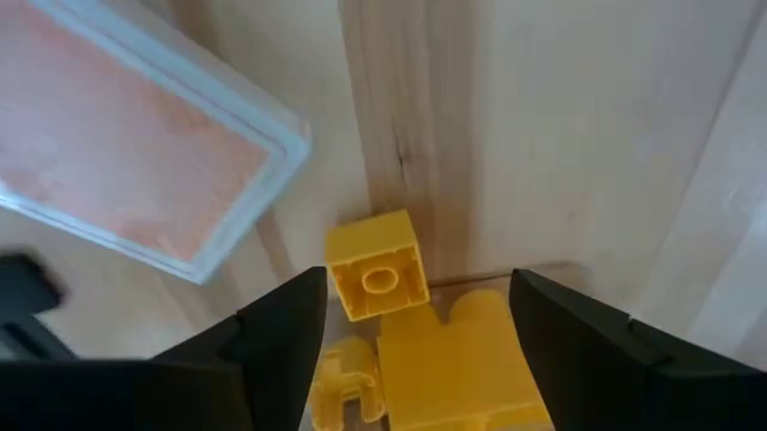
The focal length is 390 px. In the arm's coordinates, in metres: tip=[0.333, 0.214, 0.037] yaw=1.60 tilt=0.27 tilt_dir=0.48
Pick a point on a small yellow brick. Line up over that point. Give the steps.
Small yellow brick: at (376, 279)
Spot straight below the gripper: (400, 216)
Error right in the image ≈ -0.010 m
Error up in the image ≈ -0.024 m
Image right, in the arm's axes = (cos(yaw), sin(yaw)) = (cos(1.60), sin(1.60)) = (-0.029, 1.000)
Image up, in the arm's axes = (-sin(yaw), cos(yaw)) = (-1.000, -0.029)
Move = error right · image right + error up · image up = -0.010 · (-0.029, 1.000) + (-0.024) · (-1.000, -0.029) = (0.024, -0.009) m
Target = tip + move = (0.333, 0.214) + (0.024, -0.009) = (0.357, 0.205) m
Distance to move = √(0.024² + (-0.009)²) = 0.026 m
Lined up before the move (within 0.02 m)? 0.026 ≥ 0.02, so no
